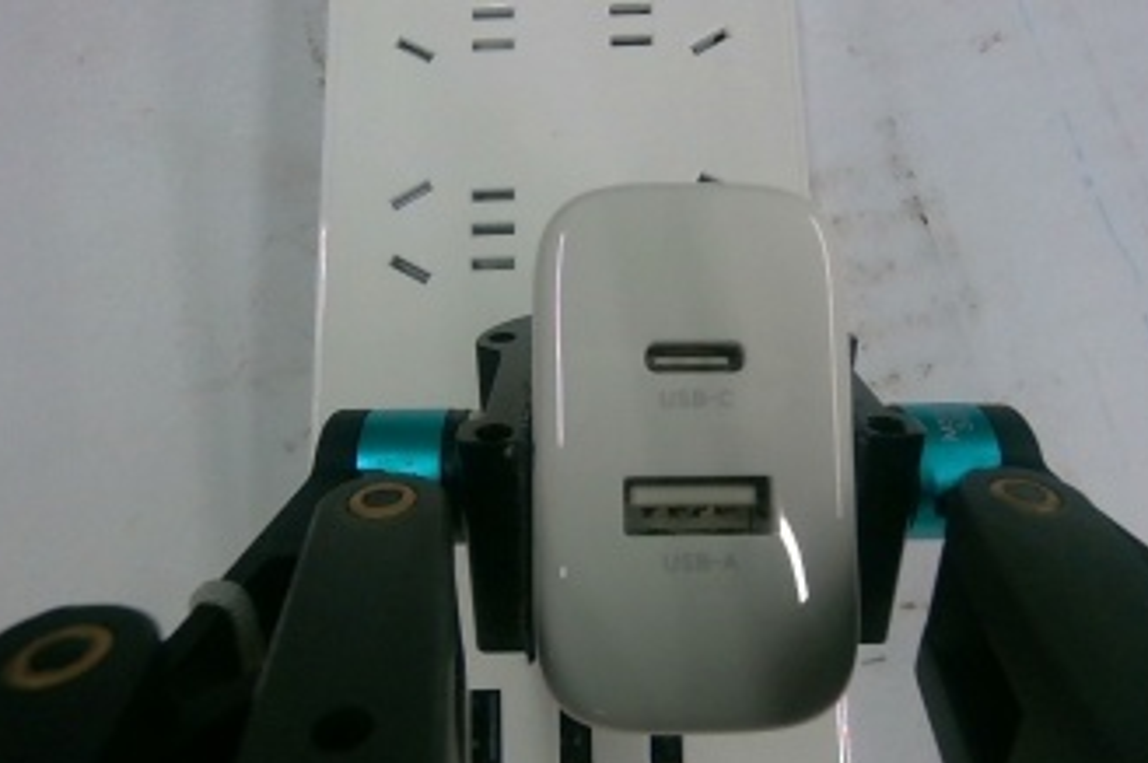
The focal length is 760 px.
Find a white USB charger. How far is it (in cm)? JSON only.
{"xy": [694, 456], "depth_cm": 7.9}
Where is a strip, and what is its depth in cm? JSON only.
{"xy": [558, 106], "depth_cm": 13.6}
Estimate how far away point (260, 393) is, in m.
0.157
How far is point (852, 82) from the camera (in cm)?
16.9
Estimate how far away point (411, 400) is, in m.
0.128
